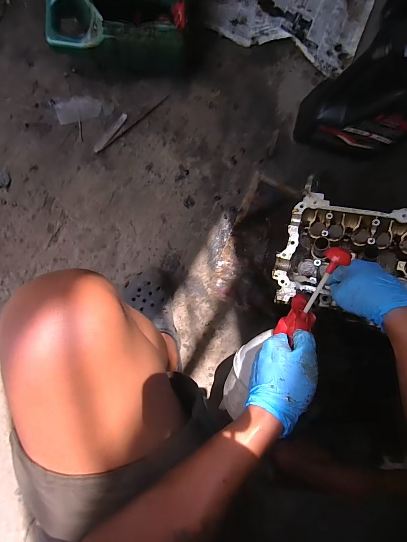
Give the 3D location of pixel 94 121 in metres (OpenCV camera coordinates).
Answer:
(-0.241, -0.332, 0.619)

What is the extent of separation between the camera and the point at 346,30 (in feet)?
2.285

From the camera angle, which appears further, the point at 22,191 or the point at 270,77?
the point at 270,77

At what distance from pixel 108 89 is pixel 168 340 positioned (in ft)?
1.843

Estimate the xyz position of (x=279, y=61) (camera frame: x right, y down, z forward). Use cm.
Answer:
(18.1, -50.3, 67.1)

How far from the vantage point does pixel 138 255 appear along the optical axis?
24.89 inches

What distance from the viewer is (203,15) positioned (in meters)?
0.638

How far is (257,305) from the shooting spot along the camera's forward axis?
67.7cm

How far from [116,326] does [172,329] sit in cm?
36.9

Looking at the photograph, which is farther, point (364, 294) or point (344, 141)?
point (344, 141)

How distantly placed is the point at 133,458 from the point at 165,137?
0.614 meters

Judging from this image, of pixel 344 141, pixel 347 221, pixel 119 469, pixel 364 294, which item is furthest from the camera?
pixel 344 141

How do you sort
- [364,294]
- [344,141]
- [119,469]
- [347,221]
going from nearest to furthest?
[119,469], [364,294], [347,221], [344,141]

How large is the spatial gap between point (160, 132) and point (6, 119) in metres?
0.320

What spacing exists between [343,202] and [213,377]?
55.8cm

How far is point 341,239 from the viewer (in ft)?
1.947

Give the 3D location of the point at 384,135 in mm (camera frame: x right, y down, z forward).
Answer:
(371, -277, 573)

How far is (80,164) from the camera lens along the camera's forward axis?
24.21 inches

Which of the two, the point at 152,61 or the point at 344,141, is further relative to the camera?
the point at 344,141

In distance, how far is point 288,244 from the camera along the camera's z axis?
587mm

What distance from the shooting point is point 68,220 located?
2.000 feet

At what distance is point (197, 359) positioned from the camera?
25.96 inches

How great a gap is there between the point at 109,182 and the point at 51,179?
0.395 ft
